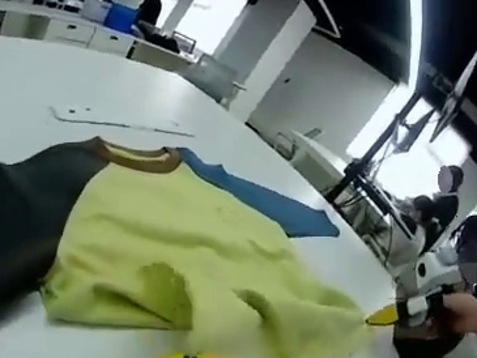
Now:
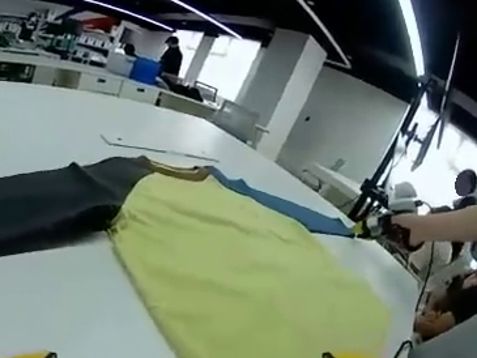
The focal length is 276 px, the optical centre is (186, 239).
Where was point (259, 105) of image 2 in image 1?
[238, 62]
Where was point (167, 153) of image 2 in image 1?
[130, 128]
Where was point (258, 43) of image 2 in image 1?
[244, 0]
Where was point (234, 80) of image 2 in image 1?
[215, 34]
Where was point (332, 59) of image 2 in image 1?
[321, 26]
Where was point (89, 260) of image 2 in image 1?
[16, 352]
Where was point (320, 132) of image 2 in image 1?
[298, 96]
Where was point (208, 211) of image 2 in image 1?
[177, 228]
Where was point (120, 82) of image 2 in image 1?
[93, 30]
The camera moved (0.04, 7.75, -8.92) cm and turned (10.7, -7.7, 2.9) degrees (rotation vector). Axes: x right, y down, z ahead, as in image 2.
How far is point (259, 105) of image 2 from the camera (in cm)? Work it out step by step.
Same point in image 1: (238, 62)
Lens distortion: too large to triangulate
Depth by eye ≈ 412.9 cm
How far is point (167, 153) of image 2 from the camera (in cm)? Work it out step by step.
Same point in image 1: (130, 128)
Lens distortion: too large to triangulate
Depth by eye ≈ 54.5 cm
